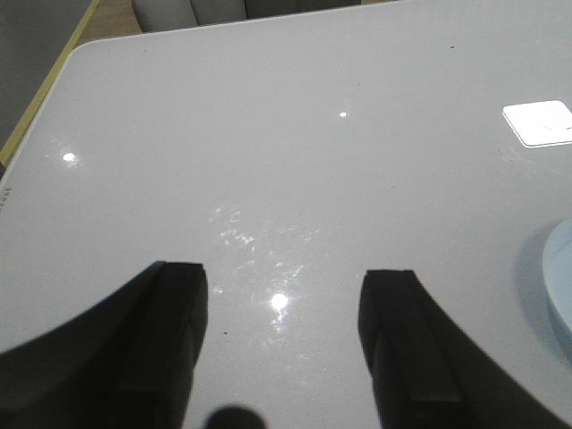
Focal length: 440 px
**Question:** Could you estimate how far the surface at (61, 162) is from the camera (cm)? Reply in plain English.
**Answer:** The distance from the camera to the surface at (61, 162) is 56.3 centimeters.

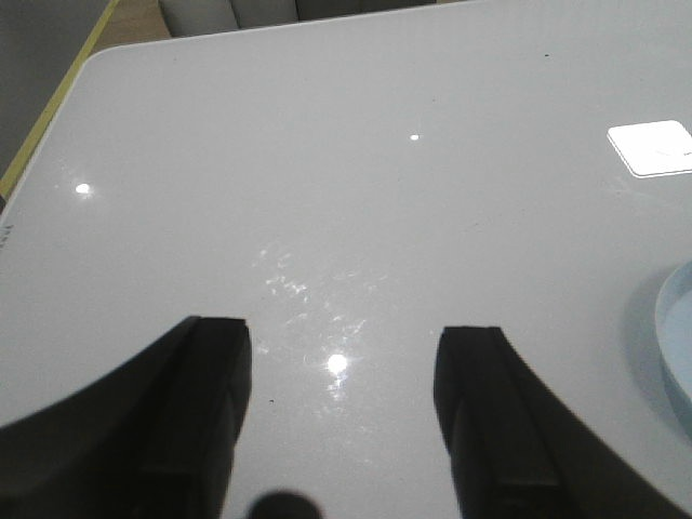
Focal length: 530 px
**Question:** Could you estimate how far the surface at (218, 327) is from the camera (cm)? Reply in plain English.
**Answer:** The distance from the camera to the surface at (218, 327) is 11.0 centimeters.

